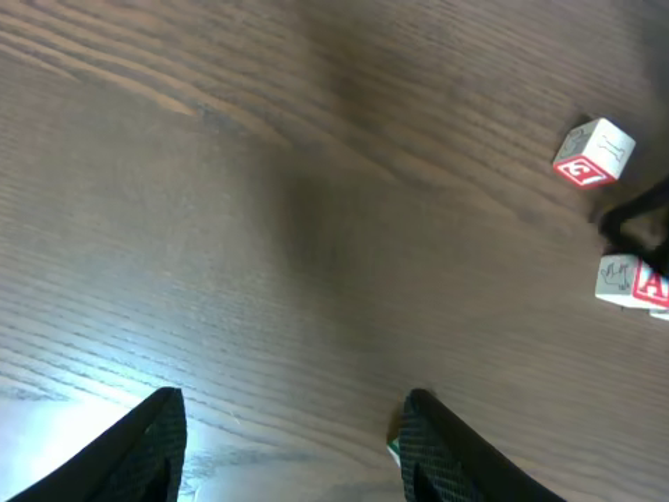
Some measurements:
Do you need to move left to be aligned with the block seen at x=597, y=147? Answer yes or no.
No.
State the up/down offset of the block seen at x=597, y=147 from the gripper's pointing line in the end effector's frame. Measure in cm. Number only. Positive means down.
-0.6
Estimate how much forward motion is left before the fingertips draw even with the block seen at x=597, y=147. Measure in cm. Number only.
21.6
